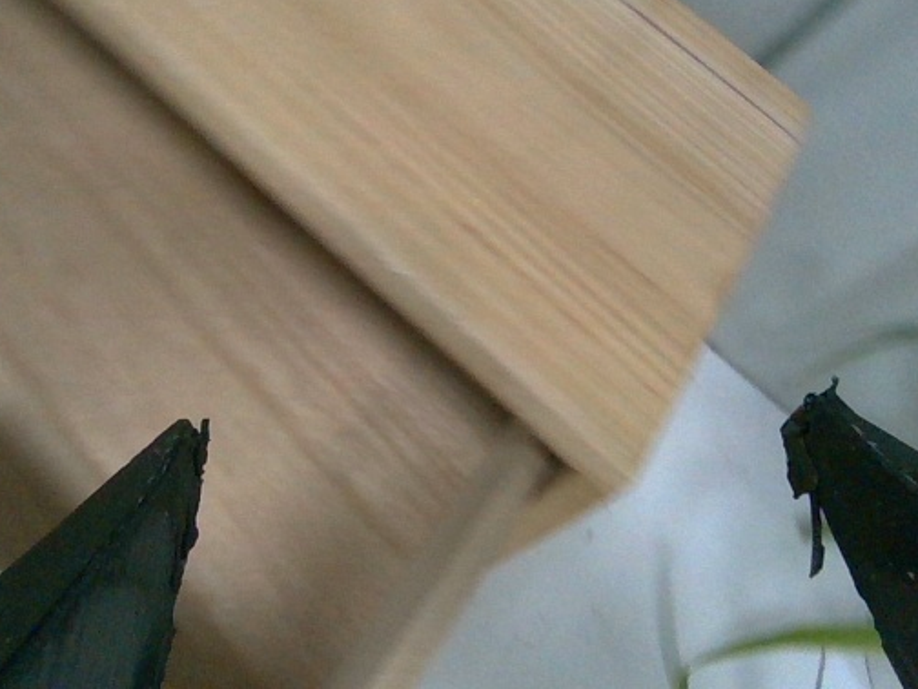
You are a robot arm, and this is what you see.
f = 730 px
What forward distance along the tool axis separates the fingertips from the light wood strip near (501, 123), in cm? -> 15.3 cm
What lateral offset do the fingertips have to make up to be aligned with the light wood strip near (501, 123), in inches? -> 0.8 in to the right
